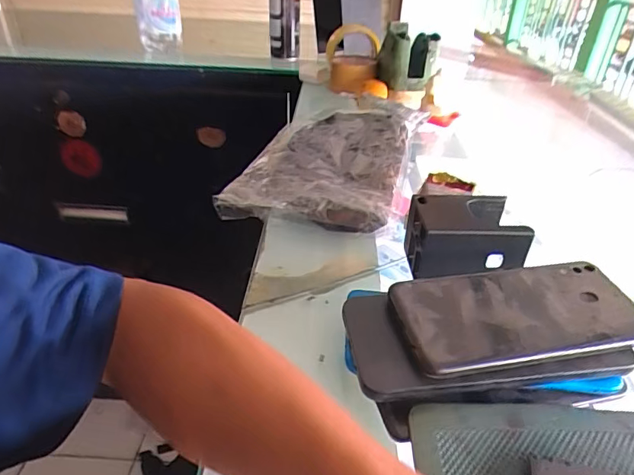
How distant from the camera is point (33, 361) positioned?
9.95 inches

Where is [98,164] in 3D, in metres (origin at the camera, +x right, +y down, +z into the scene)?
(-0.477, -0.159, 1.028)

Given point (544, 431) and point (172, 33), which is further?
point (172, 33)

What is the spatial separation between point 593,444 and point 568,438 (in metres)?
0.014

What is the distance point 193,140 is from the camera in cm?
100.6

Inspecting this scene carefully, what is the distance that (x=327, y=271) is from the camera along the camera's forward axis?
0.381m

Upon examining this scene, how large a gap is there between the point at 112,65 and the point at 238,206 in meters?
0.854

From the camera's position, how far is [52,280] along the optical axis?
0.269m

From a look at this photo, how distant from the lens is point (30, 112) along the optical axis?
1.012 metres

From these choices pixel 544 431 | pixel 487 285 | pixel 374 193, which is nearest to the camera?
pixel 544 431

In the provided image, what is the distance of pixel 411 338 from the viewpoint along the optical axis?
268 mm

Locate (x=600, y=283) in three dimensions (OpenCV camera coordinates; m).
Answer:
(0.187, 0.030, 0.306)

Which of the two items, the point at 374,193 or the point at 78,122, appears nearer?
the point at 374,193

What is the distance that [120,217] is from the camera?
3.722 ft

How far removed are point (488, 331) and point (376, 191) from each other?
21.1 cm

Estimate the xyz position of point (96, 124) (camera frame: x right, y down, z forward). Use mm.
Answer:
(-556, -285, 1184)

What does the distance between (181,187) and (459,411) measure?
0.919 meters

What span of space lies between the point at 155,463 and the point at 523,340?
1.331 meters

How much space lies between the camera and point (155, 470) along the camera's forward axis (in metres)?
1.307

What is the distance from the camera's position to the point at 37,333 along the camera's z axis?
248 mm

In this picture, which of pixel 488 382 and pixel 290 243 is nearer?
pixel 488 382

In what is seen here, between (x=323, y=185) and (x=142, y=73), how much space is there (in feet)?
2.550

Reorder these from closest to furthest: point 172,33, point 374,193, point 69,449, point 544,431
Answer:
point 544,431 < point 374,193 < point 172,33 < point 69,449
